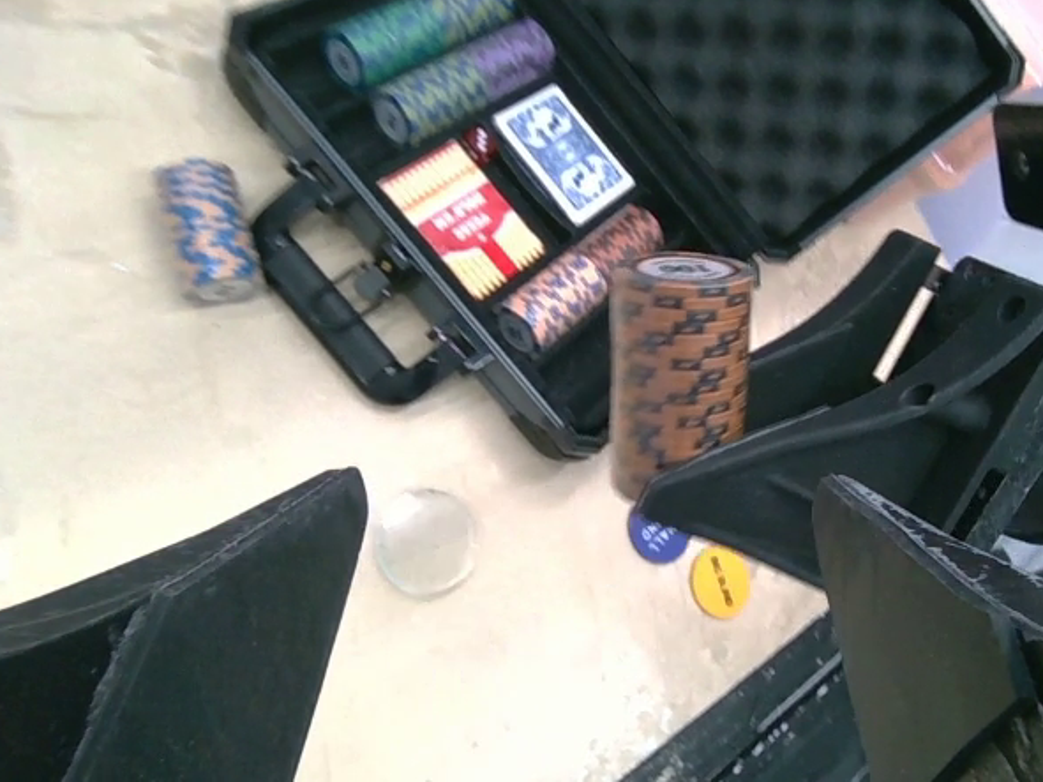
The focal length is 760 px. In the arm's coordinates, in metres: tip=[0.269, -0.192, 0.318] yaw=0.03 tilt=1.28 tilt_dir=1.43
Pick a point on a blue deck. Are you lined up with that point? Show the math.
Blue deck: at (565, 156)
Where the gripper would land if lowered straight down: (321, 605)
Error right in the picture ~ 0.113 m
Error up in the picture ~ 0.306 m
Picture right, in the arm's axes = (cos(yaw), sin(yaw)) = (cos(0.03), sin(0.03)) = (1.000, 0.030)
Picture up, in the arm's axes = (-sin(yaw), cos(yaw)) = (-0.030, 1.000)
Move = error right * picture right + error up * picture up = 0.113 * (1.000, 0.030) + 0.306 * (-0.030, 1.000) = (0.104, 0.309) m
Target = tip + move = (0.269, -0.192) + (0.104, 0.309) = (0.373, 0.117) m
Length of the move = sqrt(0.104**2 + 0.309**2) = 0.326 m
Lined up (within 0.02 m)? 0.326 >= 0.02, so no
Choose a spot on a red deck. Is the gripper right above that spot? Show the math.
Red deck: at (459, 218)
Where the gripper would land if lowered straight down: (321, 605)
Error right in the picture ~ 0.042 m
Error up in the picture ~ 0.231 m
Picture right, in the arm's axes = (cos(yaw), sin(yaw)) = (cos(0.03), sin(0.03)) = (1.000, 0.030)
Picture up, in the arm's axes = (-sin(yaw), cos(yaw)) = (-0.030, 1.000)
Move = error right * picture right + error up * picture up = 0.042 * (1.000, 0.030) + 0.231 * (-0.030, 1.000) = (0.035, 0.232) m
Target = tip + move = (0.269, -0.192) + (0.035, 0.232) = (0.304, 0.040) m
Length of the move = sqrt(0.035**2 + 0.232**2) = 0.235 m
Lined up (within 0.02 m)? 0.235 >= 0.02, so no
